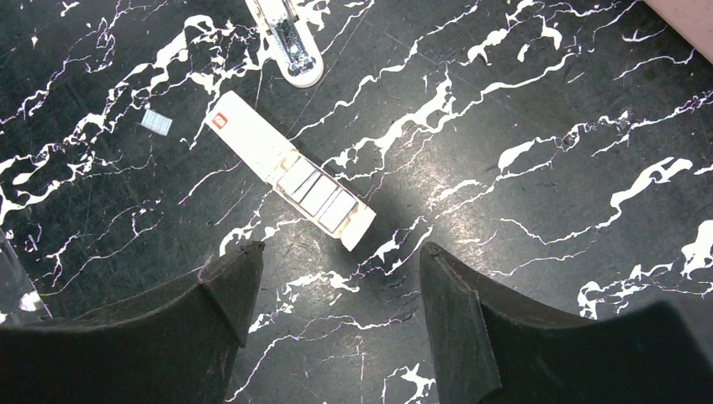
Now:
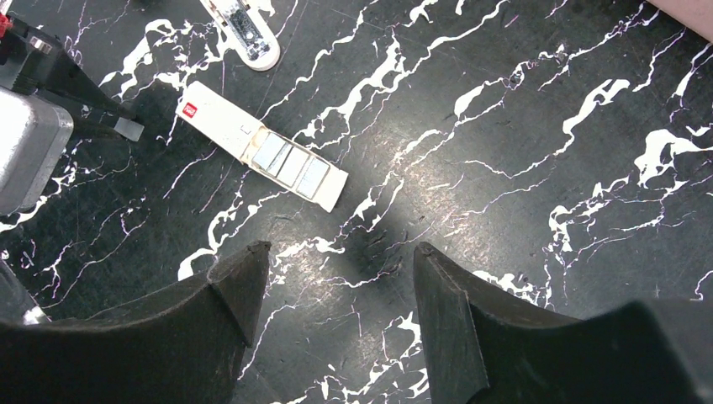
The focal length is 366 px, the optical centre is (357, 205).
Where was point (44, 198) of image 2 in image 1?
[56, 183]
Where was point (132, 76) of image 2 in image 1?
[164, 71]
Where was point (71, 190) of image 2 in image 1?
[85, 180]
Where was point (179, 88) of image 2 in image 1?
[211, 92]
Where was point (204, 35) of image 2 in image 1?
[246, 40]
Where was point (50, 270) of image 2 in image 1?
[53, 258]
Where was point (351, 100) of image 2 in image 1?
[391, 134]
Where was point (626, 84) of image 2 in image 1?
[688, 165]
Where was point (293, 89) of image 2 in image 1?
[331, 113]
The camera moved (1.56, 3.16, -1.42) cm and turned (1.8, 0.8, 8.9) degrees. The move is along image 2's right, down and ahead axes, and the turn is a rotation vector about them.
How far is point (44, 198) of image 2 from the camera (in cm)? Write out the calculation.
Match in image 1: (56, 183)
Lens distortion: small
With the camera's turn undone = (56, 183) rotated by (-1.8, -0.8, -8.9) degrees = (48, 242)
Disparity in y = 242 - 198 = 44 px
Pixels from centre = 242 - 205 = 37 px
Depth = (focal length * move down - pixels from centre * move ahead) / disparity = (366 * 3.16 - 37 * (-1.42)) / 44 = (1156.56 - (-52.54)) / 44 = 1209.1 / 44 = 27.5 cm
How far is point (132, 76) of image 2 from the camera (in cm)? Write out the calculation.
Match in image 1: (164, 71)
Lens distortion: small
With the camera's turn undone = (164, 71) rotated by (-1.8, -0.8, -8.9) degrees = (142, 115)
Disparity in y = 115 - 76 = 39 px
Pixels from centre = 115 - 205 = -90 px
Depth = (focal length * move down - pixels from centre * move ahead) / disparity = (366 * 3.16 - (-90) * (-1.42)) / 39 = (1156.56 - 127.8) / 39 = 1028.76 / 39 = 26.4 cm
